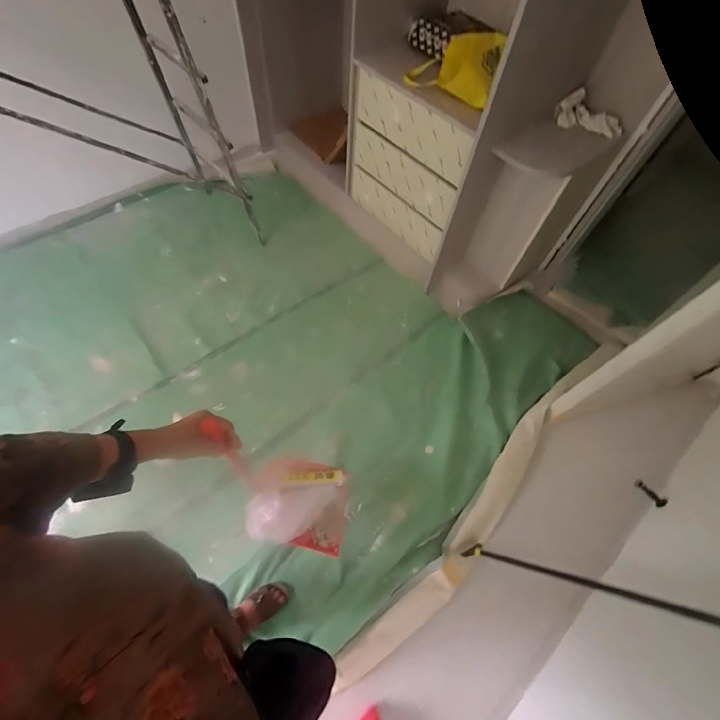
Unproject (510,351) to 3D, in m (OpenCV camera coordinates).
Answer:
(0.685, -0.039, 1.621)

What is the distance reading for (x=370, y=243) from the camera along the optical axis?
1947mm

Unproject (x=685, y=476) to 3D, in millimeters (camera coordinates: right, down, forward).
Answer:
(1208, 431, 1318)

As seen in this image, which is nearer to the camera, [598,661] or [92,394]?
[598,661]

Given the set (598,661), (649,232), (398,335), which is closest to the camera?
(598,661)

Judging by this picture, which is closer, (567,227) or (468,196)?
(468,196)

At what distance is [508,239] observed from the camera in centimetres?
152.7

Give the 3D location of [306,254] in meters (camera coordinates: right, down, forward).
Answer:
(-0.284, -0.556, 1.883)

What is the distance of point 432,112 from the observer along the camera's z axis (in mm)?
1328

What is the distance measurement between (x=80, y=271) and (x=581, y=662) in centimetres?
242.2

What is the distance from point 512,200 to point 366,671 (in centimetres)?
169.3

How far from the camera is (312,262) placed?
6.085ft

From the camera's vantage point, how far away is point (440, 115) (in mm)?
1314

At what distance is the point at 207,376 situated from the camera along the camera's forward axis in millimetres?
1528

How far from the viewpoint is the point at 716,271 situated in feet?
2.795

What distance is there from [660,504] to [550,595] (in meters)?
0.541

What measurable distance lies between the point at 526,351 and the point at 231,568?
4.804 ft

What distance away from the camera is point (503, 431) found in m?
1.428

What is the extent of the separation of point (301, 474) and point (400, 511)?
0.419 meters

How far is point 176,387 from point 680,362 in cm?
213.1

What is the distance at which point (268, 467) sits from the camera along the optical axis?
1.337 meters

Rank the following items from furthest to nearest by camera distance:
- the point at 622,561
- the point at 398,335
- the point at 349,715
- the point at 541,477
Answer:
the point at 398,335
the point at 541,477
the point at 622,561
the point at 349,715

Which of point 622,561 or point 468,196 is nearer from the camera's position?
point 622,561
